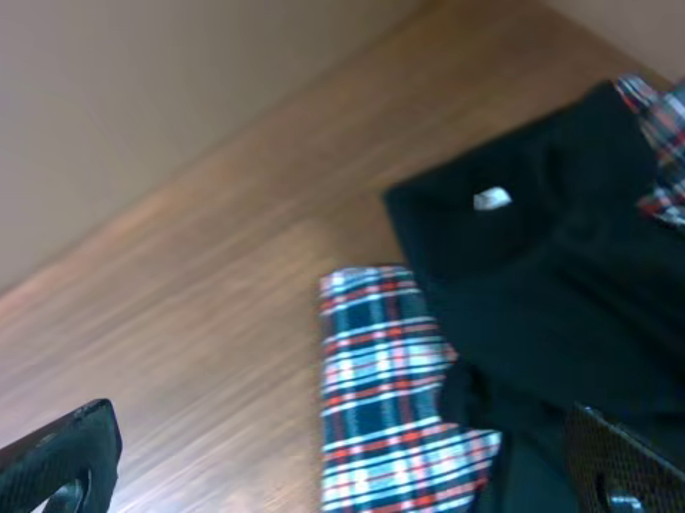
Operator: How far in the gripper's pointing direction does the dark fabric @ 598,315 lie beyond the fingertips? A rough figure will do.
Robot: 17 cm
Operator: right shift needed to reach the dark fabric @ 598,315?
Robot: yes
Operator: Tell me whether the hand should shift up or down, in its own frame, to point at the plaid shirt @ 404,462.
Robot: down
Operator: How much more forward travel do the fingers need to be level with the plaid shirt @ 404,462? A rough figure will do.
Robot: 14 cm
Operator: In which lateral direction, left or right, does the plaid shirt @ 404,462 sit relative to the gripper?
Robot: right
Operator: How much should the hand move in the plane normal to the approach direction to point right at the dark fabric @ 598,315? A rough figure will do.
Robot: 15 cm to the right / 8 cm down
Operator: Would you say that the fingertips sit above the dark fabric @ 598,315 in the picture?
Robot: no
